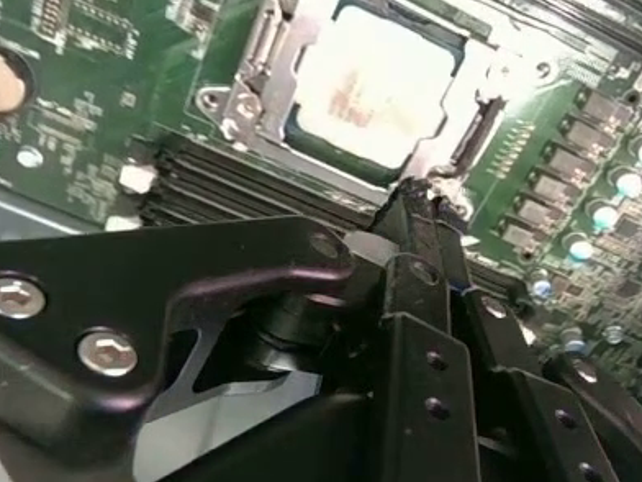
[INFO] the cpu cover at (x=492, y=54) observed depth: 19.8cm
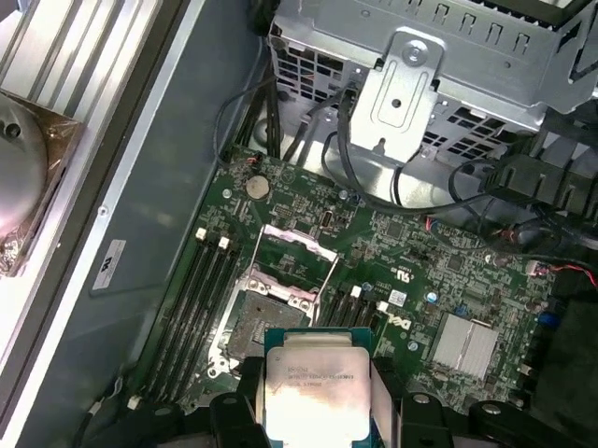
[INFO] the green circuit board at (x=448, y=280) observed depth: 31.4cm
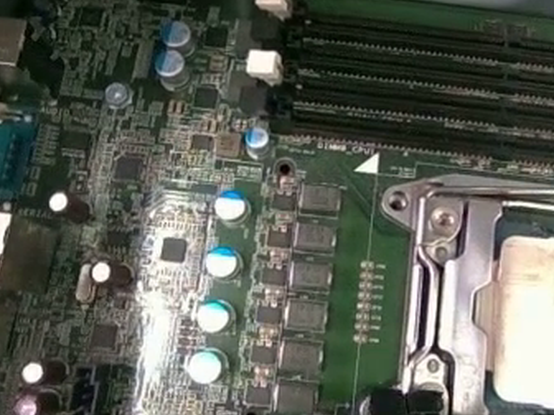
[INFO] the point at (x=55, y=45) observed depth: 19.5cm
